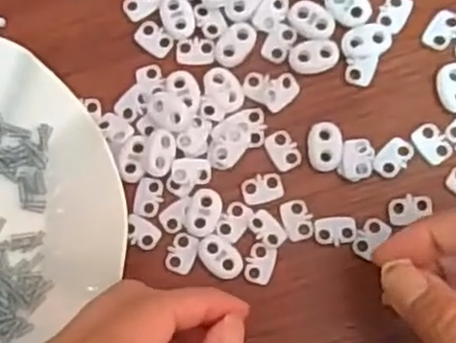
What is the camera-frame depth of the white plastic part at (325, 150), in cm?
33.1
